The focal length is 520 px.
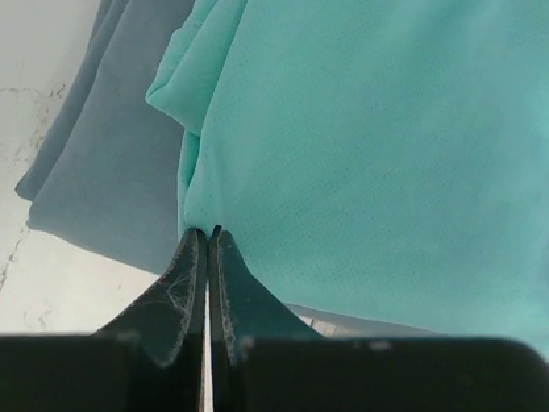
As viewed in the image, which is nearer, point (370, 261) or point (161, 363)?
point (161, 363)

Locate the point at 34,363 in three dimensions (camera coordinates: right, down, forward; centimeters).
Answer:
(-1.5, 1.0, 3.2)

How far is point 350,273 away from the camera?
16.9 centimetres

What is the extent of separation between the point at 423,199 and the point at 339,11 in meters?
0.068

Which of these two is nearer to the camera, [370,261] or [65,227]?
[370,261]

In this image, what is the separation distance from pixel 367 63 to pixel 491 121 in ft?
0.170

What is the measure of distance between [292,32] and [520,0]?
0.289ft

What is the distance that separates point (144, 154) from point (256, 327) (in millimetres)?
143

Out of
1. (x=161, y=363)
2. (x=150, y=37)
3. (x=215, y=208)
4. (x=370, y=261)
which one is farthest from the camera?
(x=150, y=37)

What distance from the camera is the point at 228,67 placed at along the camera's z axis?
15.1 centimetres

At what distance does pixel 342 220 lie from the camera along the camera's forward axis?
0.166 metres

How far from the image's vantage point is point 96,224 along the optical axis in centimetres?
21.4

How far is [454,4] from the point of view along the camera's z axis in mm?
176

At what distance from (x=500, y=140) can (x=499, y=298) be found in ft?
0.182

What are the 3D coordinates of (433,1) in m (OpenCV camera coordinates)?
(0.053, -0.068, 0.173)

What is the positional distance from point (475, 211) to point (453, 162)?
0.019 m

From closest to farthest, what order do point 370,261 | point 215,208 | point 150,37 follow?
1. point 215,208
2. point 370,261
3. point 150,37

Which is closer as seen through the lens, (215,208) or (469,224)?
(215,208)

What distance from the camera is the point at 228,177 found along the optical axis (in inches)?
5.99

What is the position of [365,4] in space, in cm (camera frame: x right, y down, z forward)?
(2.9, -6.5, 16.5)

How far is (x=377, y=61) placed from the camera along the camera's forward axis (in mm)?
168

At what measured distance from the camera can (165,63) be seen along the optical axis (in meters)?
0.166

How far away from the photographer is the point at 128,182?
211 millimetres
